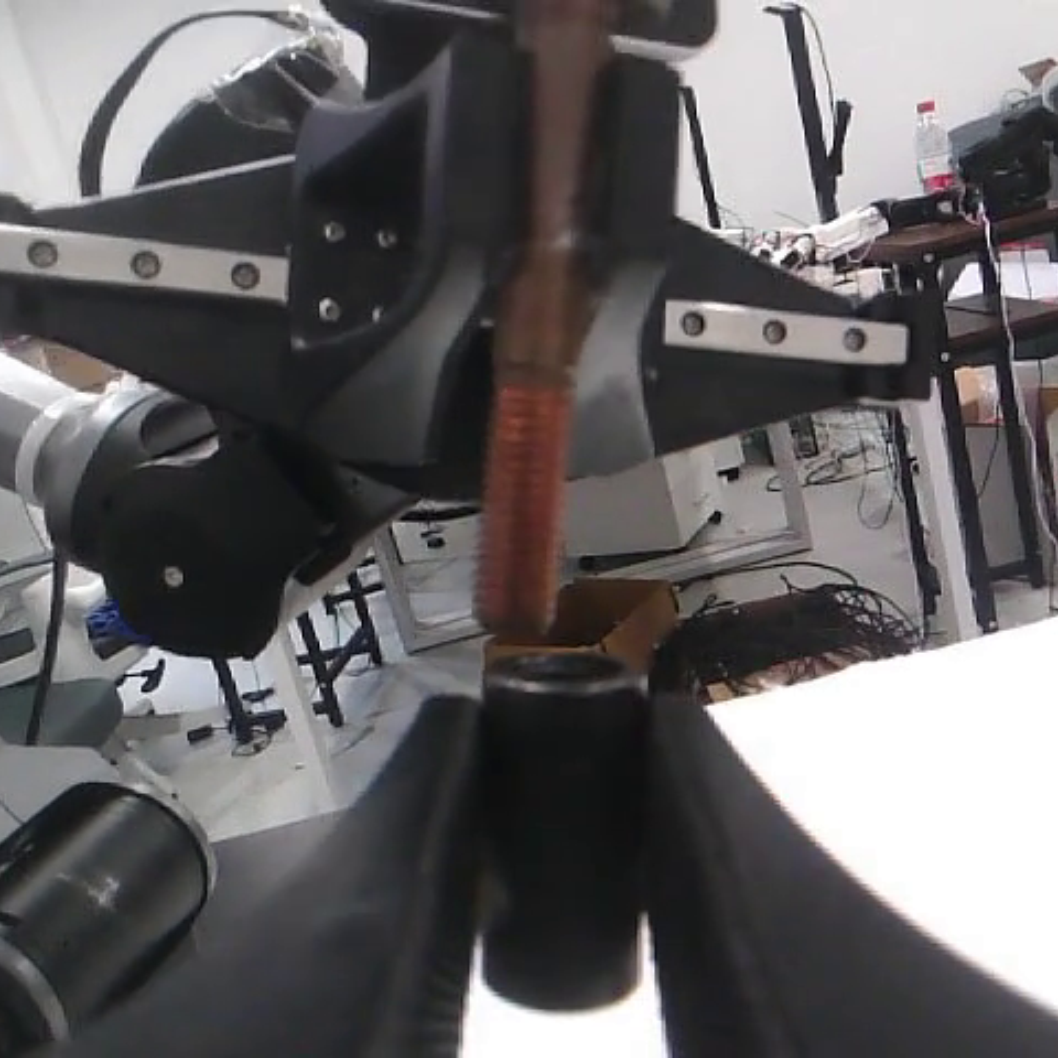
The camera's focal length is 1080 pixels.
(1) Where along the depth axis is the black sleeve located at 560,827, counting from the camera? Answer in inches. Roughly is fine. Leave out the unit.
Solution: 4
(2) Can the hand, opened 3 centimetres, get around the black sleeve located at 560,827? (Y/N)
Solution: Y
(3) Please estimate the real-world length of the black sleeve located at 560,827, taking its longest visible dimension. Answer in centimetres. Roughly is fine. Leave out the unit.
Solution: 3
